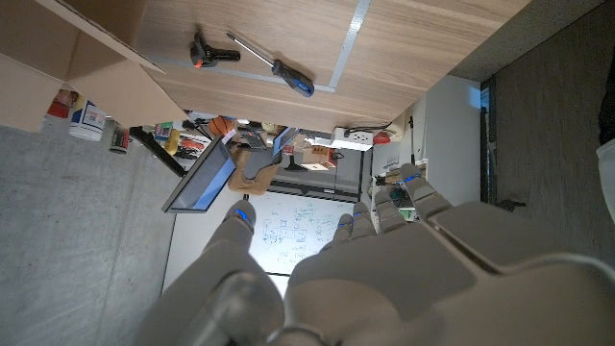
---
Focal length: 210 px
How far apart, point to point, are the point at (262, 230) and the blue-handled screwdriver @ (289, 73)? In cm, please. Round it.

roughly 191 centimeters

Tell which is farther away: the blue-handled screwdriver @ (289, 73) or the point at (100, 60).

the blue-handled screwdriver @ (289, 73)

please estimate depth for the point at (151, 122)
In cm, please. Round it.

roughly 42 centimeters

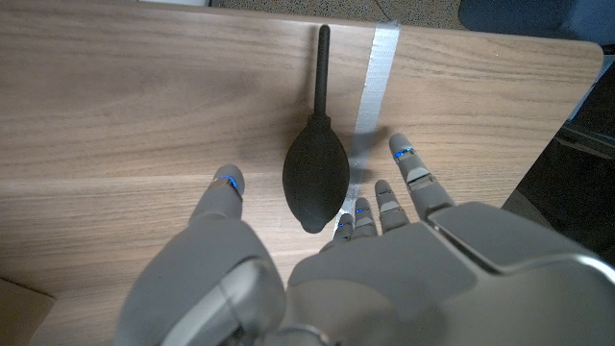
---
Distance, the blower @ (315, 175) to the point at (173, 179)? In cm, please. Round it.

roughly 12 centimeters

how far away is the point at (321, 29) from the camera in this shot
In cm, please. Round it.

roughly 13 centimeters

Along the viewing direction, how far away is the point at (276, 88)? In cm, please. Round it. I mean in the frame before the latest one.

roughly 56 centimeters

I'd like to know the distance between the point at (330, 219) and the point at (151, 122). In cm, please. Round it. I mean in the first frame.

roughly 200 centimeters

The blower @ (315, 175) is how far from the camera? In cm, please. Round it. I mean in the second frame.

roughly 14 centimeters

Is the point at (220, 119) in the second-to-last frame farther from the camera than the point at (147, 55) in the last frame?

yes

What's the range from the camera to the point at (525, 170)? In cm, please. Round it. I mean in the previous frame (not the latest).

roughly 133 centimeters

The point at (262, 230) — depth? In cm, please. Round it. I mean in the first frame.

roughly 221 centimeters

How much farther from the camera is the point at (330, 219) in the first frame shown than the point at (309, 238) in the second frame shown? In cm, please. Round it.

204 centimeters

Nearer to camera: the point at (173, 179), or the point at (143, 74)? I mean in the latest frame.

the point at (143, 74)

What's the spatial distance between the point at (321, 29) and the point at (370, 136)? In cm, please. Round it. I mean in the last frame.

roughly 9 centimeters

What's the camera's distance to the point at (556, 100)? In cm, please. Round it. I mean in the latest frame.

roughly 20 centimeters

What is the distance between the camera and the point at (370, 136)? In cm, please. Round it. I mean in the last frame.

roughly 19 centimeters

